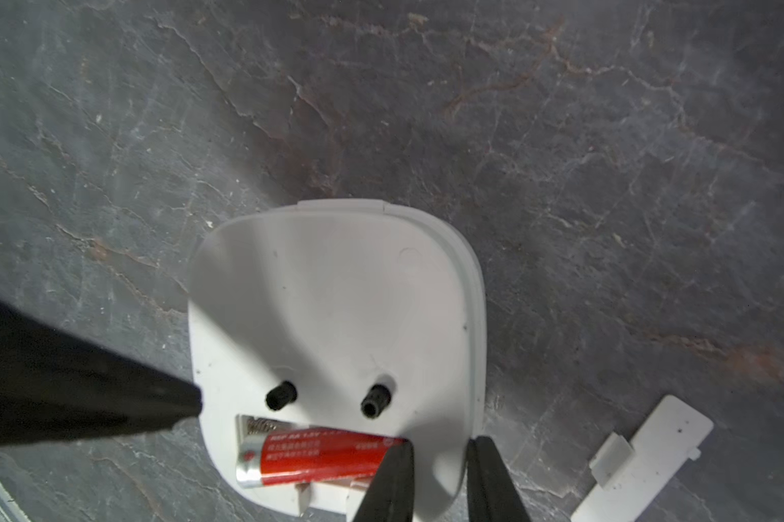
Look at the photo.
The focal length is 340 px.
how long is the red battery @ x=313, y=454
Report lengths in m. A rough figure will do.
0.04 meters
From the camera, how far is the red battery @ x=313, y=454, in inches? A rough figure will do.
4 inches
